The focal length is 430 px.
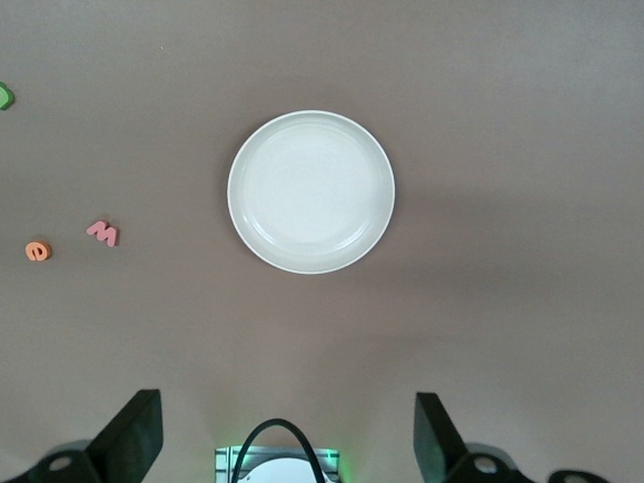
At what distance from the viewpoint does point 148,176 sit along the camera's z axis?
1.688 feet

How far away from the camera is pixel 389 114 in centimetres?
50.5

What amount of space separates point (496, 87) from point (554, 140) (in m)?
0.103

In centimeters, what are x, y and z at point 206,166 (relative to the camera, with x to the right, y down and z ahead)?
(-13.8, -9.0, 51.4)

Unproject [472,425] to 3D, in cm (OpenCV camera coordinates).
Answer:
(24.0, 29.5, 68.3)

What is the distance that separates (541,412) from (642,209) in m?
0.344

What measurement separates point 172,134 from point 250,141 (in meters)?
0.094

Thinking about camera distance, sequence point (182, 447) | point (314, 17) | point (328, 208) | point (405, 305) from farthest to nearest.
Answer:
point (182, 447)
point (405, 305)
point (328, 208)
point (314, 17)

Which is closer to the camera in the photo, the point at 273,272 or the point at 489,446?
the point at 273,272

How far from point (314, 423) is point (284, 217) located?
0.338 m

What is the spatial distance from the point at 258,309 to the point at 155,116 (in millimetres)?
276

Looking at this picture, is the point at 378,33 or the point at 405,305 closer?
the point at 378,33

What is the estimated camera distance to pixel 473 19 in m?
0.475

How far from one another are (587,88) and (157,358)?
0.658 meters

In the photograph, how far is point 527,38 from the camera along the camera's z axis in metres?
0.486

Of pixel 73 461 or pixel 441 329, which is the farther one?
pixel 441 329

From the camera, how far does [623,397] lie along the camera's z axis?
68.2 cm

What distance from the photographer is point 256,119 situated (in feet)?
1.636

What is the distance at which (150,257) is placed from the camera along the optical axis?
0.551 metres

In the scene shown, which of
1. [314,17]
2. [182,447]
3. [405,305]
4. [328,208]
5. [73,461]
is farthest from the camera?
[182,447]

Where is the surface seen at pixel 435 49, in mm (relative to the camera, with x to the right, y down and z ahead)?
(127, -216, 484)

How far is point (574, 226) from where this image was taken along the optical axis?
0.571 meters

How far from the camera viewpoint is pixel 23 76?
1.534 feet
